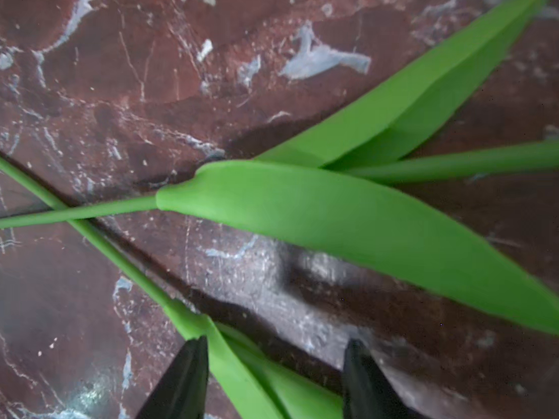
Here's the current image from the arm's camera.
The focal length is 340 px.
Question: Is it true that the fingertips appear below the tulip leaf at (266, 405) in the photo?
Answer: No.

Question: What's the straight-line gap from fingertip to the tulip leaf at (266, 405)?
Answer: 2.5cm.

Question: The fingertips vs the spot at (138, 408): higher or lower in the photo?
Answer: Higher.

